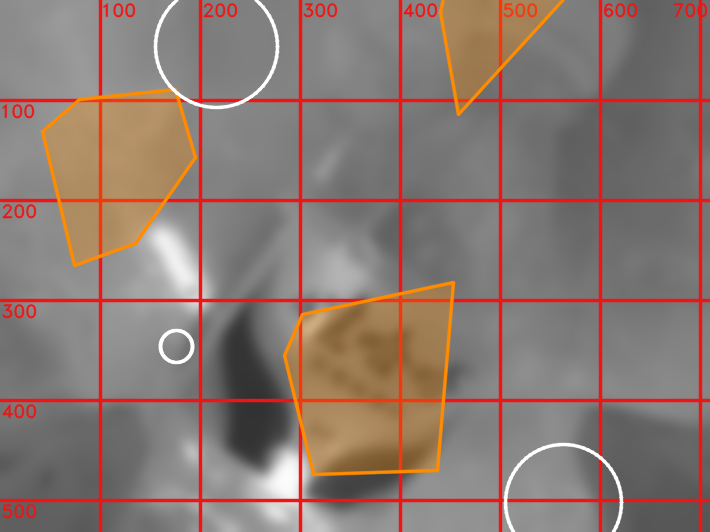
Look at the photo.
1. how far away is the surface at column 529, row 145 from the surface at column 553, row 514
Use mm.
133 mm.
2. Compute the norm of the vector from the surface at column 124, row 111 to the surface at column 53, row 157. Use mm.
27 mm.
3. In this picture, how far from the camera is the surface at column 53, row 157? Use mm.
136 mm.
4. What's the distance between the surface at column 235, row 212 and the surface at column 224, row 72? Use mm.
43 mm.
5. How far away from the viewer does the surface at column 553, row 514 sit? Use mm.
159 mm.
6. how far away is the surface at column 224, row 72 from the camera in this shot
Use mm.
133 mm.
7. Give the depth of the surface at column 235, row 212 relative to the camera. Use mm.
139 mm.
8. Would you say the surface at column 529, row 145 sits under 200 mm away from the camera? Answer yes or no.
Yes.
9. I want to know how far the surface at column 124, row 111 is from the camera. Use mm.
134 mm.
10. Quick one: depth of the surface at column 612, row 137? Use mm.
138 mm.
